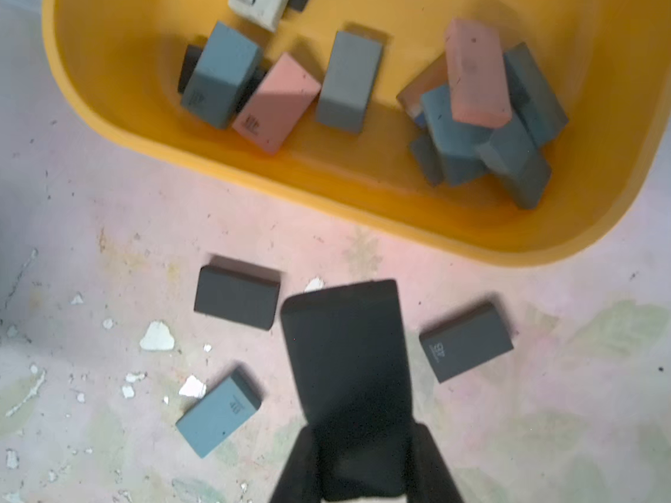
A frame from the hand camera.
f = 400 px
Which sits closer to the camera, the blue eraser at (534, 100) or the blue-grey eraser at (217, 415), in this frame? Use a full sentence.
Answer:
Of the blue eraser at (534, 100) and the blue-grey eraser at (217, 415), nearest the camera position is the blue eraser.
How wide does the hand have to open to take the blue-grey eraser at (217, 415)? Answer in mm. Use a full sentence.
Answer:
The breadth of the blue-grey eraser at (217, 415) is about 25 mm.
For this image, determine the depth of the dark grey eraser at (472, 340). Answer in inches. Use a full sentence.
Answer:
The dark grey eraser at (472, 340) lies at roughly 8.4 in from the camera.
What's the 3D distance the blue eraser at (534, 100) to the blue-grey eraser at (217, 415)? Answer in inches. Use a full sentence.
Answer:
Measured in 3D, the distance from the blue eraser at (534, 100) to the blue-grey eraser at (217, 415) is 9.0 in.
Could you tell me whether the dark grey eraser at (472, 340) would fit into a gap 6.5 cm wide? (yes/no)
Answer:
Yes.
